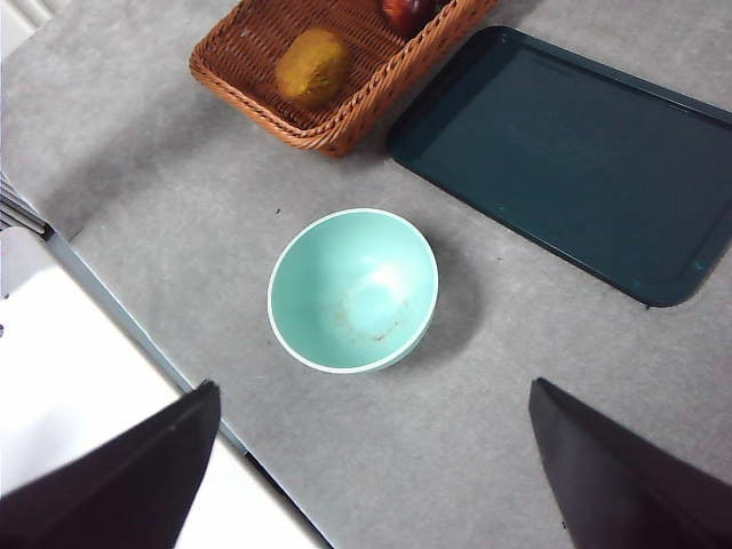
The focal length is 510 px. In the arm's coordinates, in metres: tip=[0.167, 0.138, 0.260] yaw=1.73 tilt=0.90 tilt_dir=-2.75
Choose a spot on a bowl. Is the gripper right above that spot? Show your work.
Bowl: at (352, 289)
Spot straight below the gripper: (478, 495)
Gap right in the picture: about -0.083 m
Gap up in the picture: about 0.147 m
Picture right, in the arm's axes = (cos(yaw), sin(yaw)) = (cos(1.73), sin(1.73)) = (-0.159, 0.987)
Picture up, in the arm's axes = (-sin(yaw), cos(yaw)) = (-0.987, -0.159)
Move = gap right * picture right + gap up * picture up = -0.083 * (-0.159, 0.987) + 0.147 * (-0.987, -0.159) = (-0.132, -0.105) m
Target = tip + move = (0.167, 0.138) + (-0.132, -0.105) = (0.035, 0.033) m
Distance to move = sqrt((-0.132)^2 + (-0.105)^2) = 0.169 m
Lined up (within 0.02 m)? 0.169 >= 0.02, so no
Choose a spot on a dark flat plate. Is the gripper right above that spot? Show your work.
Dark flat plate: at (572, 159)
Spot straight below the gripper: (478, 495)
Gap right in the picture: about 0.094 m
Gap up in the picture: about 0.238 m
Picture right, in the arm's axes = (cos(yaw), sin(yaw)) = (cos(1.73), sin(1.73)) = (-0.159, 0.987)
Picture up, in the arm's axes = (-sin(yaw), cos(yaw)) = (-0.987, -0.159)
Move = gap right * picture right + gap up * picture up = 0.094 * (-0.159, 0.987) + 0.238 * (-0.987, -0.159) = (-0.250, 0.055) m
Target = tip + move = (0.167, 0.138) + (-0.250, 0.055) = (-0.083, 0.193) m
Distance to move = sqrt((-0.250)^2 + 0.055^2) = 0.256 m
Lined up (within 0.02 m)? 0.256 >= 0.02, so no
